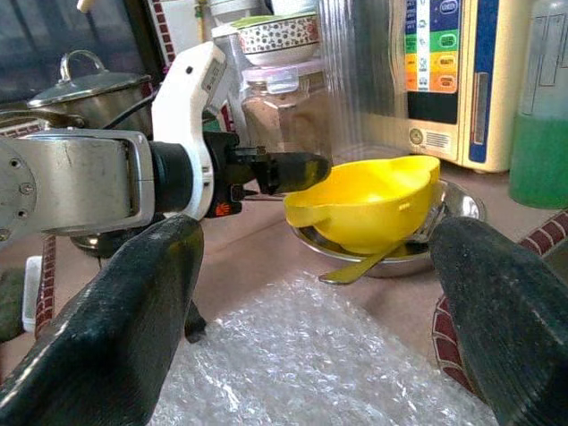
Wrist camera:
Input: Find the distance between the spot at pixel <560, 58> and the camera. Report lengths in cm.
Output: About 27.2 cm
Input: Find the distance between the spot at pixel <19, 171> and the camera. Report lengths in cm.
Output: About 16.1 cm
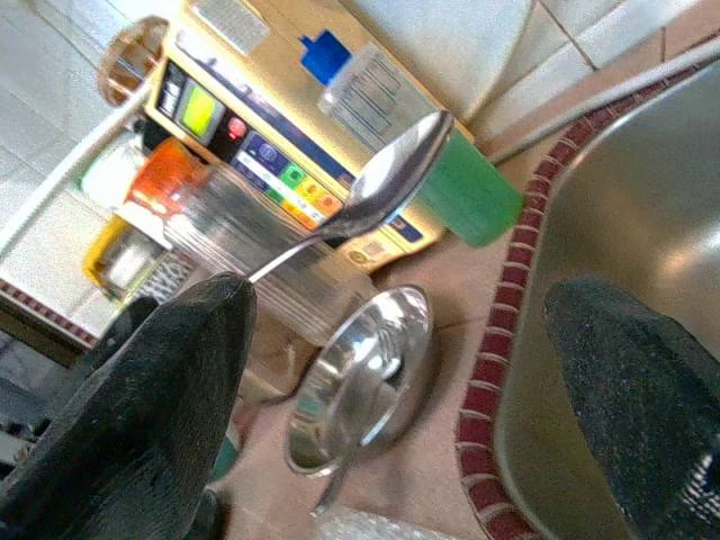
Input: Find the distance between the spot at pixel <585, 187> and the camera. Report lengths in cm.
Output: About 35.6 cm
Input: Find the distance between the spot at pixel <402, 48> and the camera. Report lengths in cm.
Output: About 46.4 cm
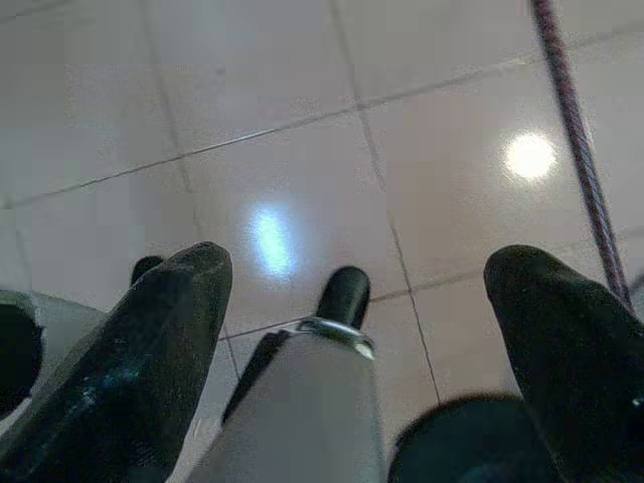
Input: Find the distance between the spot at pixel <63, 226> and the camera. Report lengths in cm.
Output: About 64.5 cm
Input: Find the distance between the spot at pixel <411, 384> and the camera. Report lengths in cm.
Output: About 64.4 cm
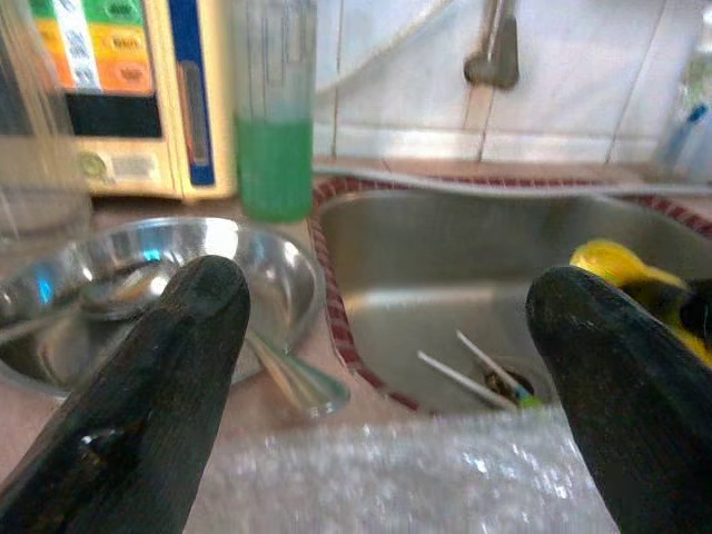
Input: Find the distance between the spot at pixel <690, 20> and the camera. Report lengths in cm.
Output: About 54.2 cm
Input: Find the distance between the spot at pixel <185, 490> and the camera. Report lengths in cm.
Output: About 7.0 cm
